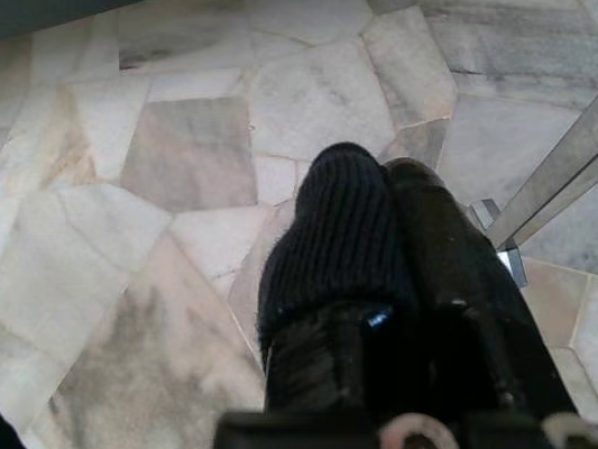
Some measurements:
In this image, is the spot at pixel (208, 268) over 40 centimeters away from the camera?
yes
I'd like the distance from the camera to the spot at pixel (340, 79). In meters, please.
0.906 meters
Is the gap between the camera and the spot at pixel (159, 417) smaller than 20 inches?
no
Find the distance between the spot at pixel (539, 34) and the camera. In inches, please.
33.4 inches
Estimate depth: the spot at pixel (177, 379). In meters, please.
0.755 meters
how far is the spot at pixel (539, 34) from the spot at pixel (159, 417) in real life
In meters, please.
0.959 meters
